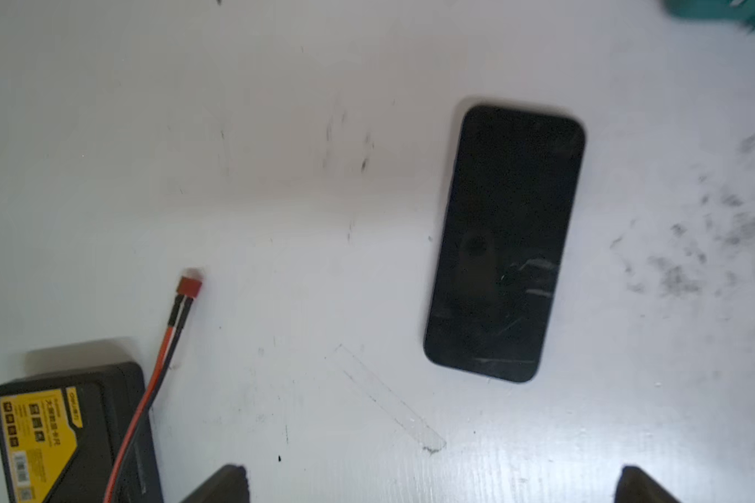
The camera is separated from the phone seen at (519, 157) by 21.6 centimetres.
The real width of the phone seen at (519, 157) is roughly 7.1 centimetres.
